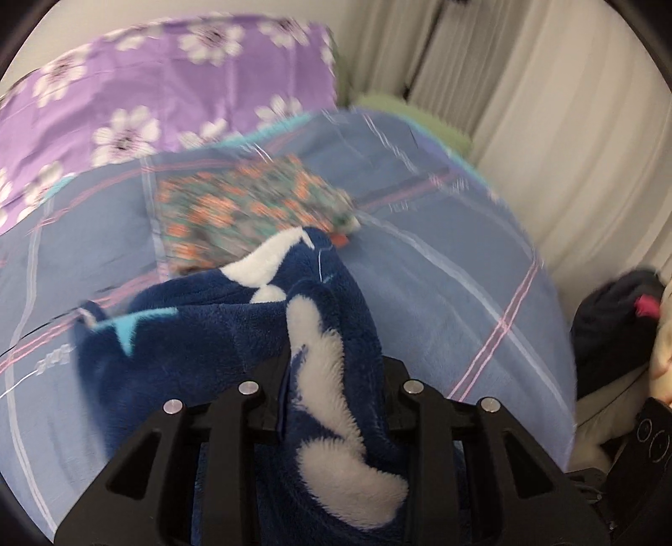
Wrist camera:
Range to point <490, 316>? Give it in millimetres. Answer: 290
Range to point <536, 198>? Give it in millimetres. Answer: 735
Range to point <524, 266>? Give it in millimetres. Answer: 402
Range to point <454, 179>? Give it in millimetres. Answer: 613
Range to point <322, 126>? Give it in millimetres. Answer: 635
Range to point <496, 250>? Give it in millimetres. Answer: 405
